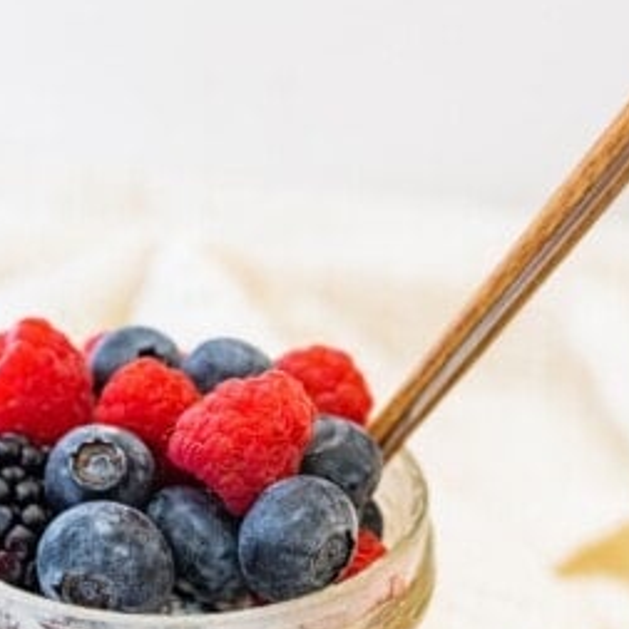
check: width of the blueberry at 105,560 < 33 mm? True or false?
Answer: true
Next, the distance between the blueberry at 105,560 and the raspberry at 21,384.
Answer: I get 37 mm.
